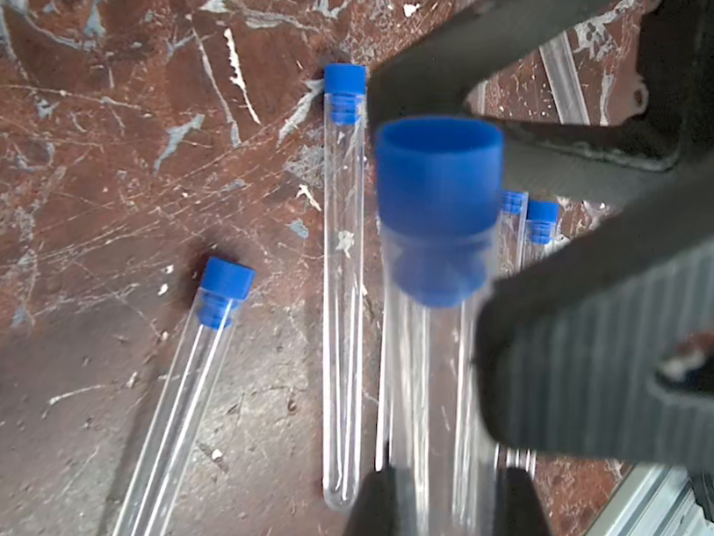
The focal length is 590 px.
how about the spot at [177, 28], is it farther than 10 inches from the camera
Reply YES or NO.
NO
the depth at the spot at [177, 300] (inches)? A rough figure will do. Leave out the unit.
8
From where this photo was taken, how far away is the spot at [175, 146] (inches)? A rough figure will do. Leave out the unit.
8
What is the distance between the camera and the spot at [493, 513] (inches)? A rough figure will do. Leave out the unit.
3
Check which of the spot at [78, 101] and the spot at [156, 499] is farther from the camera.
spot at [156, 499]
